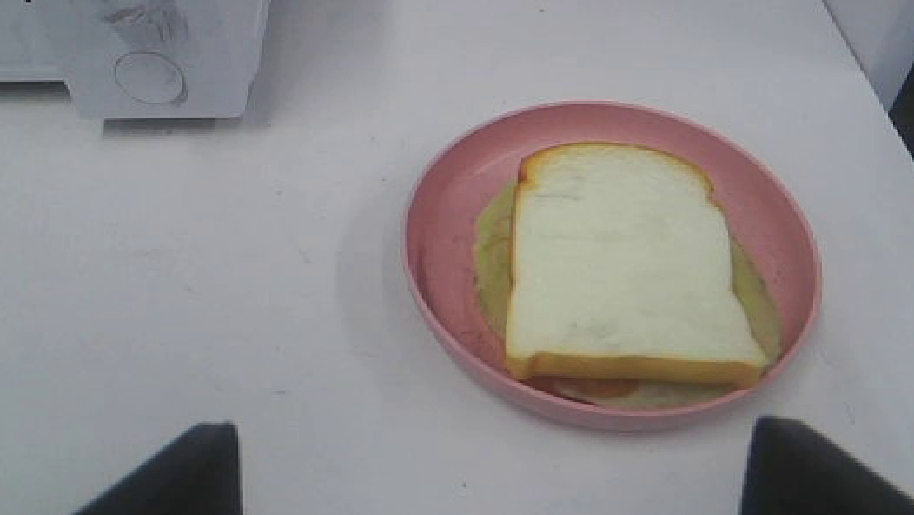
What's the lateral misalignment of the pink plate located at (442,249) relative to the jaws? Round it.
2 centimeters to the left.
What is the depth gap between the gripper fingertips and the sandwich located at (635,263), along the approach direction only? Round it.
27 centimeters.
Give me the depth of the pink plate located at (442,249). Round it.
46 centimeters.
